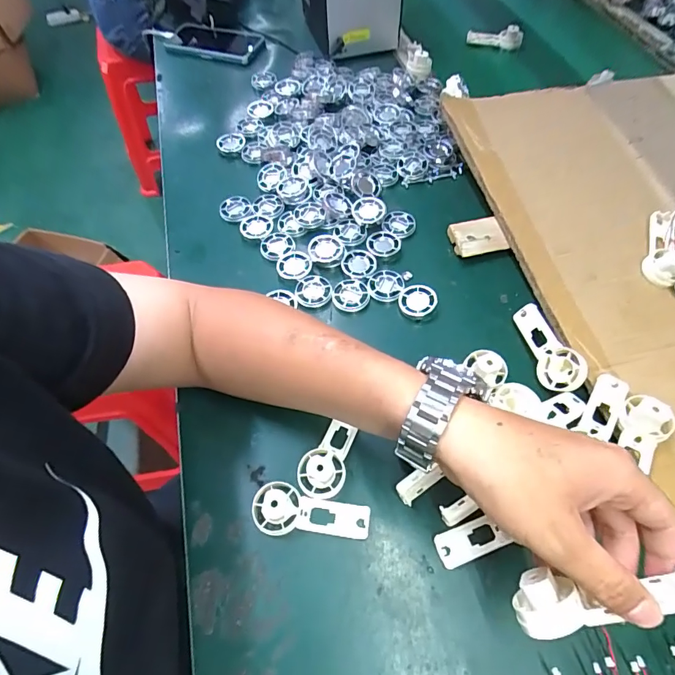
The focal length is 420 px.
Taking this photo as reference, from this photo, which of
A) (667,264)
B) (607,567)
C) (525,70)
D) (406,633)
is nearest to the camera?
(607,567)

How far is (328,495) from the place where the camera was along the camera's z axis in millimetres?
347

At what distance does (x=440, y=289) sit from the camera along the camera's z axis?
1.489 feet

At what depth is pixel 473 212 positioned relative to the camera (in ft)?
1.65

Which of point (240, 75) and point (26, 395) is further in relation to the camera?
point (240, 75)

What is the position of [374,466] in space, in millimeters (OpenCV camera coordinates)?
(32, 112, 368)

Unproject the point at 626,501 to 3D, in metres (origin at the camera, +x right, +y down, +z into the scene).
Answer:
(0.151, 0.086, 0.219)

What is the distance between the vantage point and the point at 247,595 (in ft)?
1.05

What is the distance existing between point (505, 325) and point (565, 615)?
269mm

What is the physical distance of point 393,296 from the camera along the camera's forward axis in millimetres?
450

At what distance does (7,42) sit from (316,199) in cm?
213.6

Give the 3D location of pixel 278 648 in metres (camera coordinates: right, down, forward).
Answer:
(-0.042, 0.222, 0.301)

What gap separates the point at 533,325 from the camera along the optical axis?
41.3cm

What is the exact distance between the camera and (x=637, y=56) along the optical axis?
0.78 metres

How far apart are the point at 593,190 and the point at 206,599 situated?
578 millimetres

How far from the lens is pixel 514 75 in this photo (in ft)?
2.69

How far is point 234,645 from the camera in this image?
0.993 feet

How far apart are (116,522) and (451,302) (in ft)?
1.16

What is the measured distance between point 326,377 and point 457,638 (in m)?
0.21

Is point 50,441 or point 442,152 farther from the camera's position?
point 442,152

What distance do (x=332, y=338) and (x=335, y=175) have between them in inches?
12.65

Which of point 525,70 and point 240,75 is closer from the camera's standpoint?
point 240,75

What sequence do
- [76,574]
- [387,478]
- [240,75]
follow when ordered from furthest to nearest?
1. [240,75]
2. [387,478]
3. [76,574]
